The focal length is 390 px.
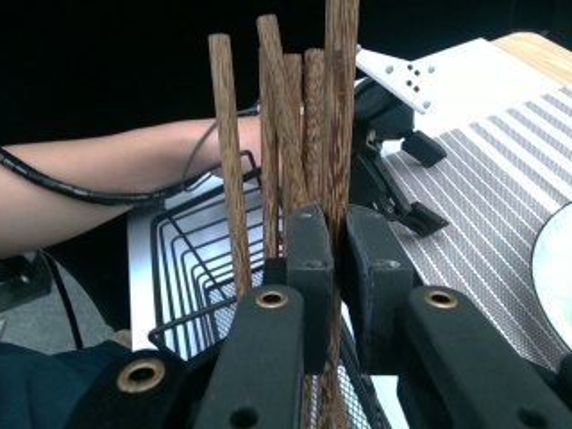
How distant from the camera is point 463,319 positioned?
6.3 cm

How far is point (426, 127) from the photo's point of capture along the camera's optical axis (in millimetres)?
427

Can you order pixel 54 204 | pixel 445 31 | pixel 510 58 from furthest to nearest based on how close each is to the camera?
pixel 445 31 > pixel 510 58 > pixel 54 204

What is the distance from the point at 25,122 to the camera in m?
0.39

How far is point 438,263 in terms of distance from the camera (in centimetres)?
31.6

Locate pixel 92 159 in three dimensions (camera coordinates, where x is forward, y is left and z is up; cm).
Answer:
(32.7, 16.0, 4.5)

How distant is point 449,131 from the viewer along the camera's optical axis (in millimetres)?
416

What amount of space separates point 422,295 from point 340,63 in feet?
0.17

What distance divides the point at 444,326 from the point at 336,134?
48 millimetres

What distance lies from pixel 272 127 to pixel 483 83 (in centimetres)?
42.3

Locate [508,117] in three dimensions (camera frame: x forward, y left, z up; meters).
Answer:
(0.409, -0.241, 0.106)

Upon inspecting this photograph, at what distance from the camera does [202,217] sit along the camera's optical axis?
0.41 m

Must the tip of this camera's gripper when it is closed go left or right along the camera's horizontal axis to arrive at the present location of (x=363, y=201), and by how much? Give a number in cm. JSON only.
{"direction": "right", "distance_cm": 4.9}

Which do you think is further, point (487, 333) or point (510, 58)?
point (510, 58)

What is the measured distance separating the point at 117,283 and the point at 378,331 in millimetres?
482

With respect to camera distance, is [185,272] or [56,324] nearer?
[185,272]

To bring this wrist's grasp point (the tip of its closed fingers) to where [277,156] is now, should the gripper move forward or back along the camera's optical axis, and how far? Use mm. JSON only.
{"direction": "forward", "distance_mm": 26}

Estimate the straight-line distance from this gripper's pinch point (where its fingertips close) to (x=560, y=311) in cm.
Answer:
23.7

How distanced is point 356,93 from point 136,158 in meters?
0.19

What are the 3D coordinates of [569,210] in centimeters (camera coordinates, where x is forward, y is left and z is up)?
(28.6, -21.6, 0.3)

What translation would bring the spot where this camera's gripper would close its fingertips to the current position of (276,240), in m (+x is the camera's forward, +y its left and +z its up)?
(0.038, 0.017, -0.003)

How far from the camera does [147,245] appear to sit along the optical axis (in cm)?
40.1

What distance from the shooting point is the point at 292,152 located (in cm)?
12.9

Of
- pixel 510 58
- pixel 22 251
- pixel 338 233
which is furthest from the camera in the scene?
pixel 510 58

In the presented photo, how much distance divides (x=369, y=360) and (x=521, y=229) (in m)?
0.30

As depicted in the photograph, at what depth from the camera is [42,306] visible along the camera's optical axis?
1.28 metres
